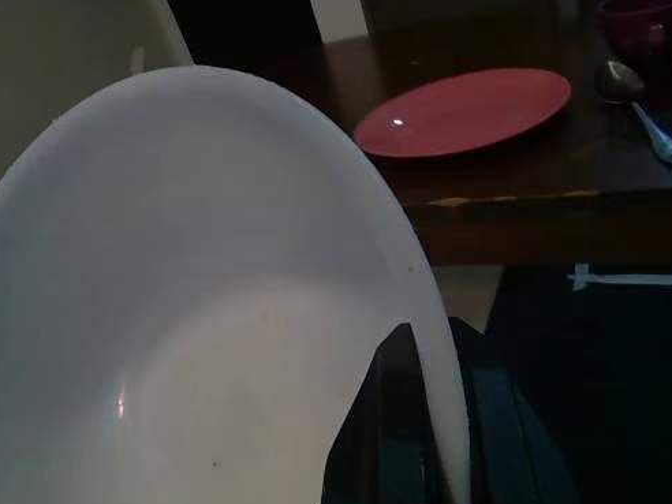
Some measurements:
Input: Find a white bowl. Give the pixel, then the depth in centimeters.
Output: x=174, y=354, 14.6 centimetres
